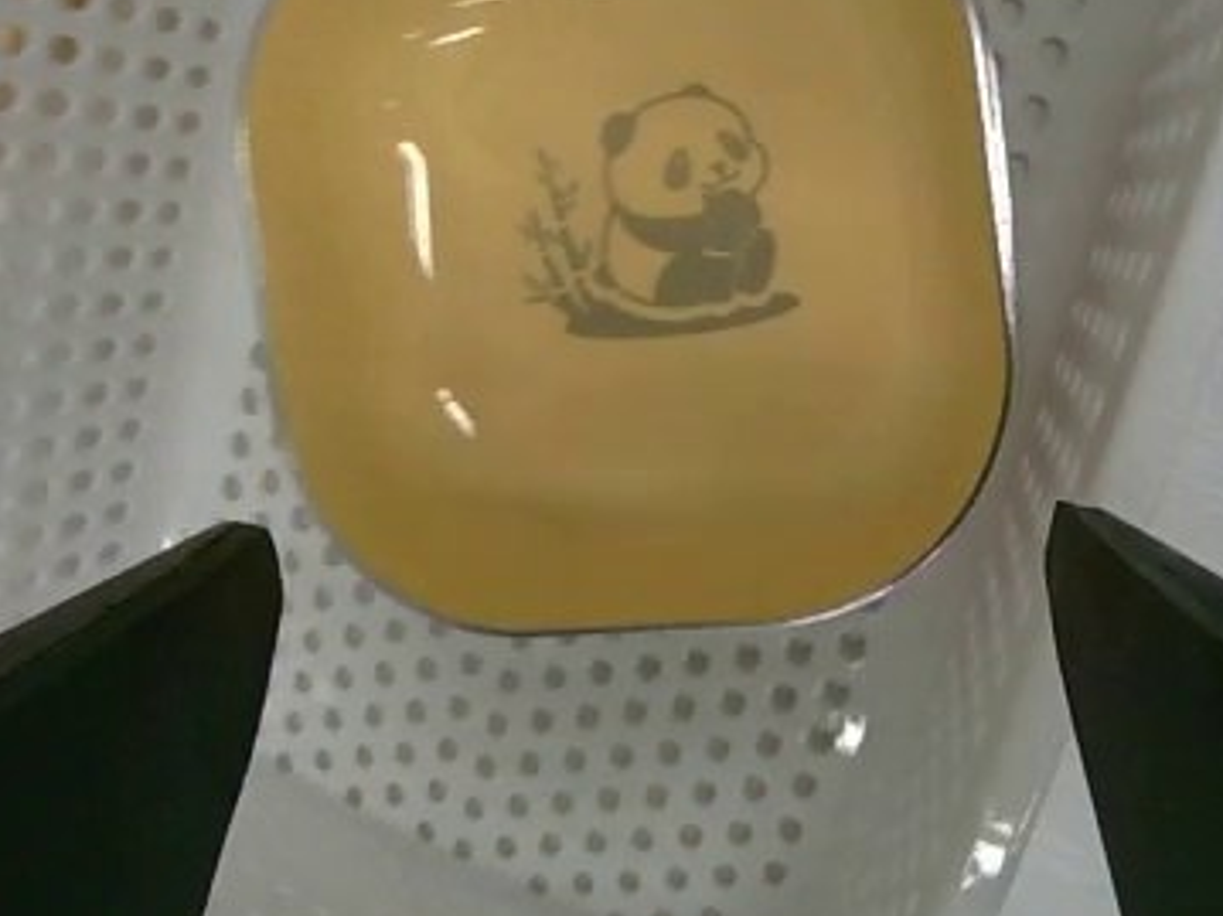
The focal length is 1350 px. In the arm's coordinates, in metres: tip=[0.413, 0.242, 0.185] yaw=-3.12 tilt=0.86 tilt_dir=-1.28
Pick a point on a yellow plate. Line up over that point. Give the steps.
Yellow plate: pixel (621, 131)
Spot straight below the gripper: (853, 446)
Error right in the image ≈ -0.048 m
Error up in the image ≈ 0.061 m
Image right, in the arm's axes = (cos(yaw), sin(yaw)) = (cos(-3.12), sin(-3.12)) = (-1.000, -0.022)
Image up, in the arm's axes = (-sin(yaw), cos(yaw)) = (0.022, -1.000)
Move = error right × image right + error up × image up = -0.048 × (-1.000, -0.022) + 0.061 × (0.022, -1.000) = (0.049, -0.060) m
Target = tip + move = (0.413, 0.242) + (0.049, -0.060) = (0.462, 0.182) m
Distance to move = √(0.049² + (-0.060)²) = 0.077 m
Already lined up (within 0.02 m)? 0.077 ≥ 0.02, so no
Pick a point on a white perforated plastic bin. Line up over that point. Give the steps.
White perforated plastic bin: pixel (628, 904)
Spot straight below the gripper: (853, 446)
Error right in the image ≈ -0.066 m
Error up in the image ≈ -0.116 m
Image right, in the arm's axes = (cos(yaw), sin(yaw)) = (cos(-3.12), sin(-3.12)) = (-1.000, -0.022)
Image up, in the arm's axes = (-sin(yaw), cos(yaw)) = (0.022, -1.000)
Move = error right × image right + error up × image up = -0.066 × (-1.000, -0.022) + (-0.116) × (0.022, -1.000) = (0.063, 0.117) m
Target = tip + move = (0.413, 0.242) + (0.063, 0.117) = (0.476, 0.359) m
Distance to move = √(0.063² + 0.117²) = 0.133 m
Already lined up (within 0.02 m)? 0.133 ≥ 0.02, so no
